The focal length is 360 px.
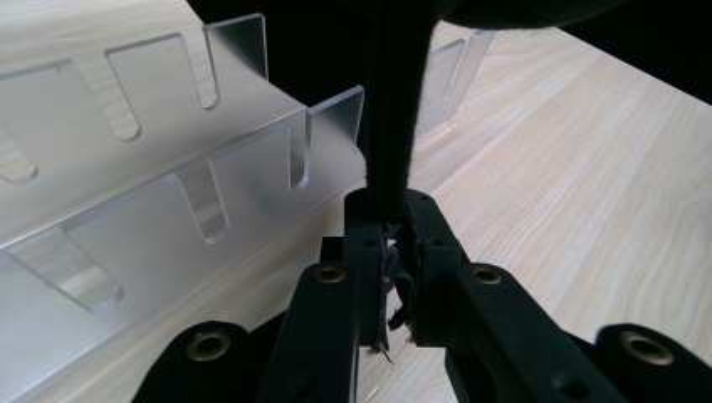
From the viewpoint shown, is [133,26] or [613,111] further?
[613,111]

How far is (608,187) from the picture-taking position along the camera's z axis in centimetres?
24.1

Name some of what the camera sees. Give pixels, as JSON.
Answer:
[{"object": "cap", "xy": [387, 126]}, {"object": "clear rack", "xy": [153, 202]}]

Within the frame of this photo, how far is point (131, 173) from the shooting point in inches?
6.49

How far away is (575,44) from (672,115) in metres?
0.12

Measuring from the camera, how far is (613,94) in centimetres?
32.9

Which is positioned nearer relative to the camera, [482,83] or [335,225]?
[335,225]

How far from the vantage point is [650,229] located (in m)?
0.22

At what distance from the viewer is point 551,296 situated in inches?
7.02

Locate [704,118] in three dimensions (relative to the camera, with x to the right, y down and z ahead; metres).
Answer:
(0.321, -0.076, 0.331)

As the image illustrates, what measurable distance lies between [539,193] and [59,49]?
1.049 feet

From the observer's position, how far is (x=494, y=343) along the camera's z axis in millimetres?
56

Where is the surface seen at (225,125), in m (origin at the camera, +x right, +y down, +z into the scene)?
(-0.067, -0.039, 0.189)

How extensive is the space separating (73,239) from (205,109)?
0.337ft

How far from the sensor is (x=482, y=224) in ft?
0.66

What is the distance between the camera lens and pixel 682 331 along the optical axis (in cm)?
17.9

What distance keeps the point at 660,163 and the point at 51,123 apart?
14.45 inches

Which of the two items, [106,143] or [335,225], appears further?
[335,225]
